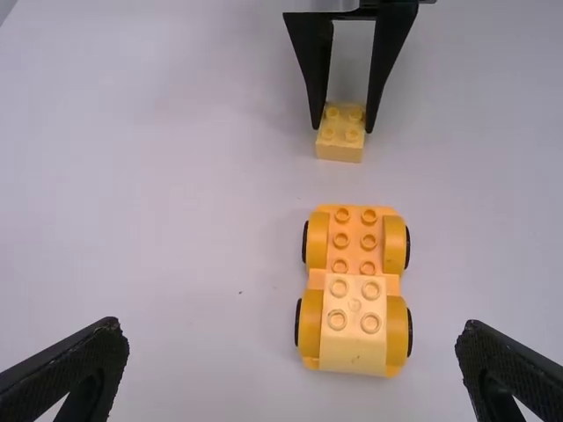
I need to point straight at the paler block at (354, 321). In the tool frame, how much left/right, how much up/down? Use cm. 3.1 right, 4.7 down
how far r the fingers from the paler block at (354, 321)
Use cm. 8.0
